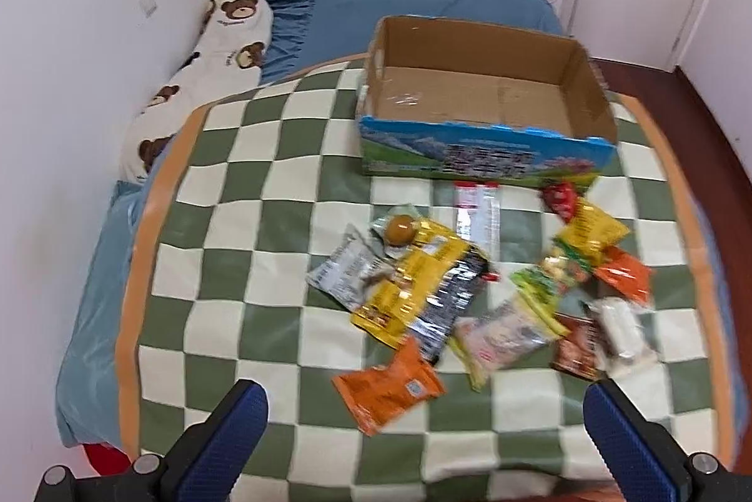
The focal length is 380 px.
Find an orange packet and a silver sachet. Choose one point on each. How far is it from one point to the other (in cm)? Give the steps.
Orange packet: at (388, 389), depth ≈ 40.6 cm
Silver sachet: at (344, 273), depth ≈ 45.6 cm
Gap in the image plane ≈ 13.9 cm
Depth gap = 45.6 - 40.6 = 5.0 cm
Straight-line distance = √(gap in the image plane² + depth gap²) = √(13.9² + 5.0²) = 14.8 cm
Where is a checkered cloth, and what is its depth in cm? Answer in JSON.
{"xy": [272, 232], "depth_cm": 47.9}
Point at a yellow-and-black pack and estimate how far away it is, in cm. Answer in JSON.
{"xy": [422, 292], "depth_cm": 45.0}
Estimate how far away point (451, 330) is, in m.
0.441
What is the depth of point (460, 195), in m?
0.511
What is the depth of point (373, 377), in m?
0.411
